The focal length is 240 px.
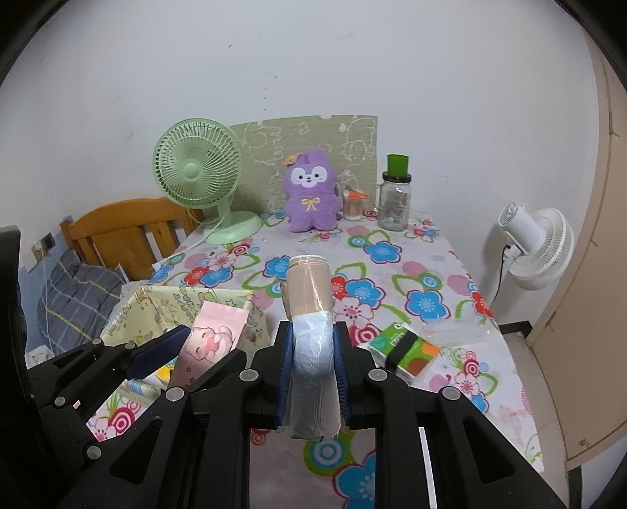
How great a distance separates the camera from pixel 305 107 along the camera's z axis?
541 millimetres

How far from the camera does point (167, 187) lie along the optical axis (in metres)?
0.466

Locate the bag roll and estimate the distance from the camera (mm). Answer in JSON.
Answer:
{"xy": [312, 333], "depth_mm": 113}

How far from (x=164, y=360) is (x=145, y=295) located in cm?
23.6

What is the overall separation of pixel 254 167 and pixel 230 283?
1.249 ft

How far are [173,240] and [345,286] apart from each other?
0.680m

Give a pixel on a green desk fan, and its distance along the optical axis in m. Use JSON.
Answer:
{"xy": [198, 174], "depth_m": 0.440}

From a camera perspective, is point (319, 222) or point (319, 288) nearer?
point (319, 288)

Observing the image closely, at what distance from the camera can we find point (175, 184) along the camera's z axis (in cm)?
45.2

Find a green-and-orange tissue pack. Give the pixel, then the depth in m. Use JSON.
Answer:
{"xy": [404, 347], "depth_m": 0.254}

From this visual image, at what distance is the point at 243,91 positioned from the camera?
514 millimetres

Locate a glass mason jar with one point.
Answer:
(394,204)

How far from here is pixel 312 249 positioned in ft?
1.737

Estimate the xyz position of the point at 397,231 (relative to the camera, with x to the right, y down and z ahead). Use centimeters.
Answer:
(21.5, -9.2, 57.6)

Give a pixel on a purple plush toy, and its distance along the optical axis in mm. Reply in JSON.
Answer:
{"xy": [312, 192], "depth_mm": 565}

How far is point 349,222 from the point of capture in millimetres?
631

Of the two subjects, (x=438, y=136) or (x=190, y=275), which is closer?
(x=190, y=275)

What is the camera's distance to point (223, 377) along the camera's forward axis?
114mm

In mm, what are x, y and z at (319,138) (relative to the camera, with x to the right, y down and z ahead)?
(21, -356, 591)

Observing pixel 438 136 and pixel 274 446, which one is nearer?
pixel 274 446

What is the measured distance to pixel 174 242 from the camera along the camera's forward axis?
0.782 meters

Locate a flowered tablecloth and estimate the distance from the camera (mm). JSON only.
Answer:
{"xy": [423, 274], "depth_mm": 433}

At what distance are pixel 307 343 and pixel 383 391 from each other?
0.049m
